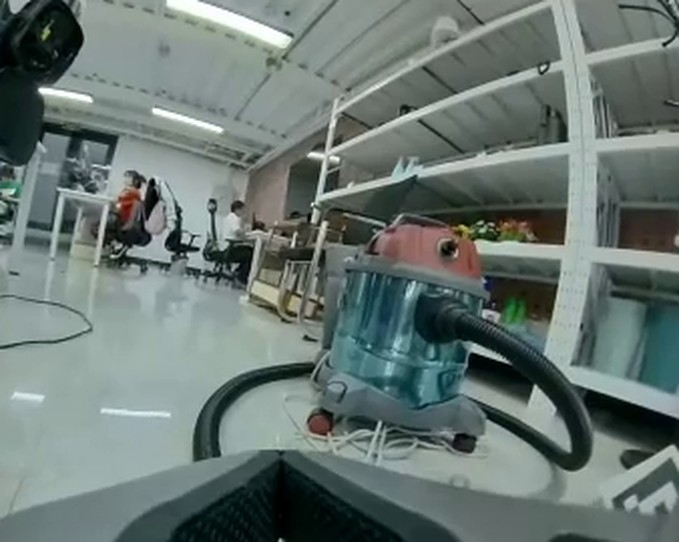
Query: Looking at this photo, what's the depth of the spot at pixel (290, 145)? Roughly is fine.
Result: 5.11 meters
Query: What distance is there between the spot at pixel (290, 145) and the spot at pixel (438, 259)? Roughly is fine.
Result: 5.14 meters
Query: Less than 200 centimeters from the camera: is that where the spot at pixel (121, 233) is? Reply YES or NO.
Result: NO
